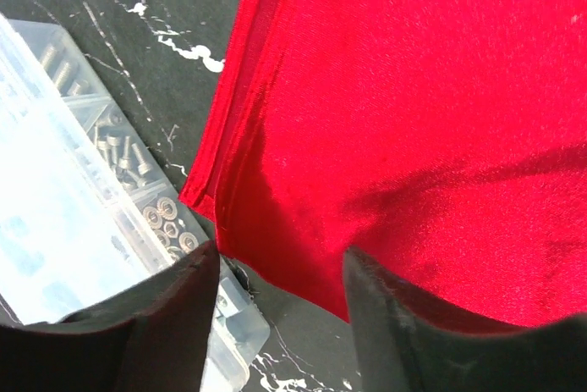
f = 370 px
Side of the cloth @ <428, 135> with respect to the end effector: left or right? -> right
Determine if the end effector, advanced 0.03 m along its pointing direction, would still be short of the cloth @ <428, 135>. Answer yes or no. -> no
